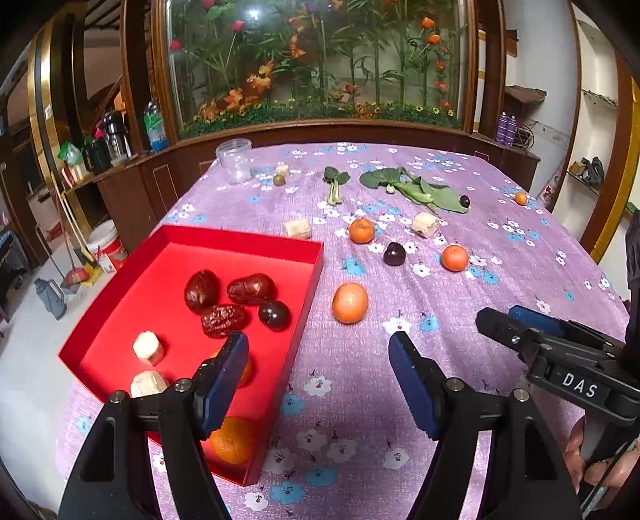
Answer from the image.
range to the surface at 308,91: 1.093 metres
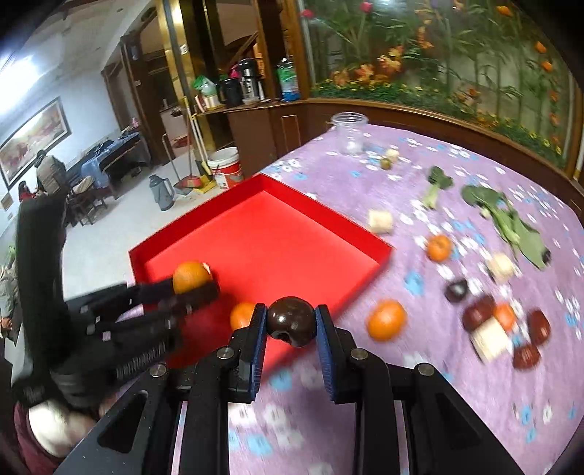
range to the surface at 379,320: 0.165 metres
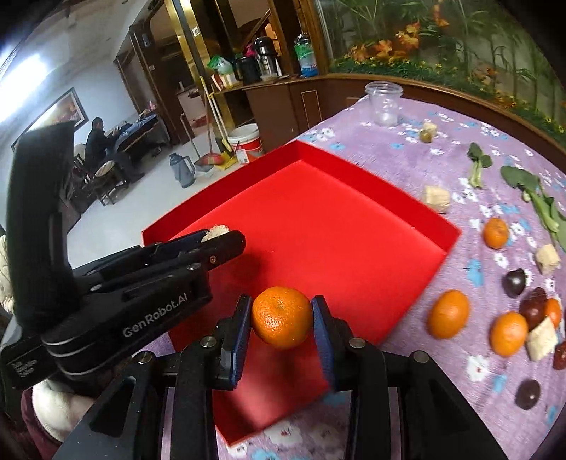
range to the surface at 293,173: 0.275 metres
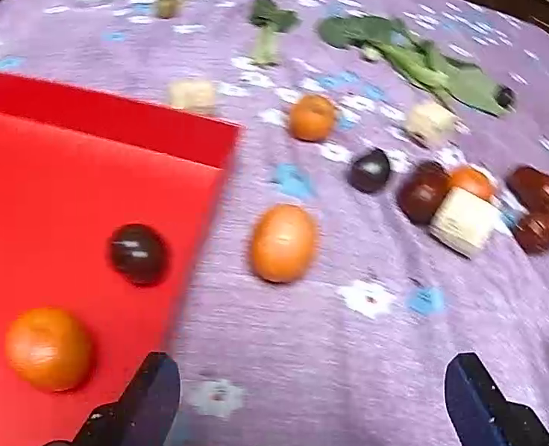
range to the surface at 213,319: 0.205 metres
